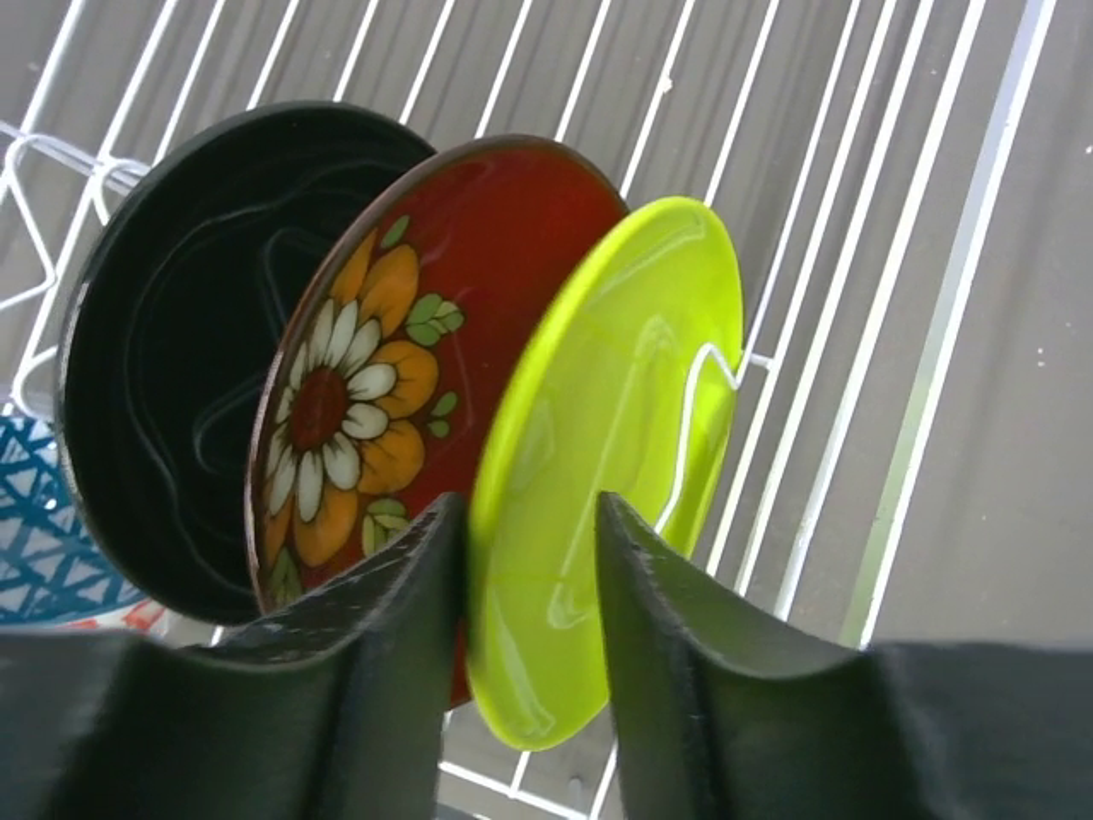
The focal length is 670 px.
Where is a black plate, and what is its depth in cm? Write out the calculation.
Position in the image: (198, 269)
Opposite edges: (121, 568), (299, 102)
Span in pixels = √((299 − 121)² + (568 − 102)²) = 499 px
Real span ≈ 11.8 cm
Depth = focal length × real span / span in pixels = 670 × 11.8 / 499 = 15.8 cm
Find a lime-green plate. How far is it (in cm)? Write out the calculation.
Position in the image: (590, 417)
Opposite edges: (487, 723), (690, 201)
Span in pixels = √((690 − 487)² + (723 − 201)²) = 560 px
Real span ≈ 12.7 cm
Depth = focal length × real span / span in pixels = 670 × 12.7 / 560 = 15.2 cm
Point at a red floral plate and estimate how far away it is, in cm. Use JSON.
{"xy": [415, 320], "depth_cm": 15.8}
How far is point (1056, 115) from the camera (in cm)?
26.4
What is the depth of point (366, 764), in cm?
6.7
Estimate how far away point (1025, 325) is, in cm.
25.8
